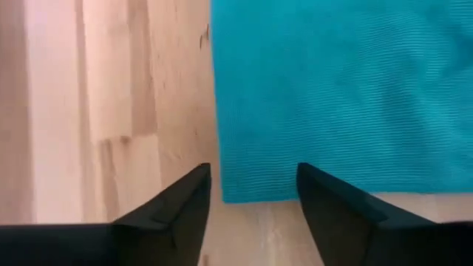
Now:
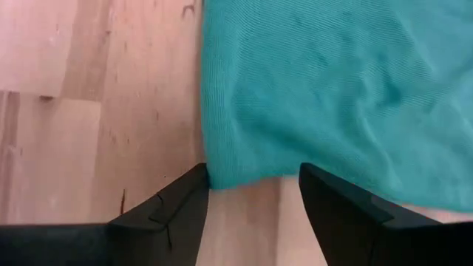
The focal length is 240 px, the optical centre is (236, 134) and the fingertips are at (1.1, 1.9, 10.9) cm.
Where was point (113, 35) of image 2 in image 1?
[155, 80]
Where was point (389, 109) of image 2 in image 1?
[465, 72]
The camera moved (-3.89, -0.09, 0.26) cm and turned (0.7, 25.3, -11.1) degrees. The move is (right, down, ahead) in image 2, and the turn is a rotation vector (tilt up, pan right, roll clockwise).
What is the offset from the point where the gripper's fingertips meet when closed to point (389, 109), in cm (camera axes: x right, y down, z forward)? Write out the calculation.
Same point in image 1: (465, 72)
Lens distortion: small
Corrected for the turn = (465, 72) rotated by (-0.7, -25.3, 11.1) degrees = (321, 115)
Shift in x = 321 − 389 = -68 px
Pixels from centre = 321 − 236 = 85 px
Depth = (focal length × move right − pixels from centre × move ahead) / shift = (240 × (-3.89) − 85 × 0.26) / (-68) = (-933.6 − 22.1) / (-68) = -955.7 / (-68) = 14.1 cm
Right of the camera = (x − centre x) × depth / focal length = (389 − 236) × 14.1 / 240 = 9.0 cm
Down from the camera = (y − centre y) × depth / focal length = (109 − 134) × 14.1 / 240 = -1.5 cm
Offset = (right, down, depth) − fingertips = (9.0, -1.5, 14.1) − (1.1, 1.9, 10.9) = (7.9, -3.4, 3.2) cm
Is that point where the fingertips would close? no
